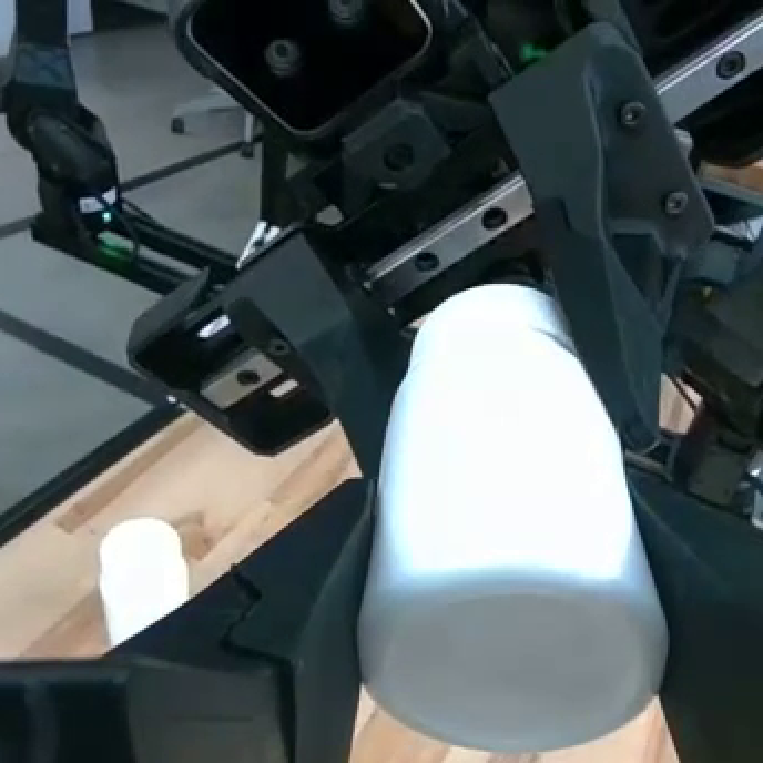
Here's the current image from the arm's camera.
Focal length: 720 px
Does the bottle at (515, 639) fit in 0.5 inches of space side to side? nope
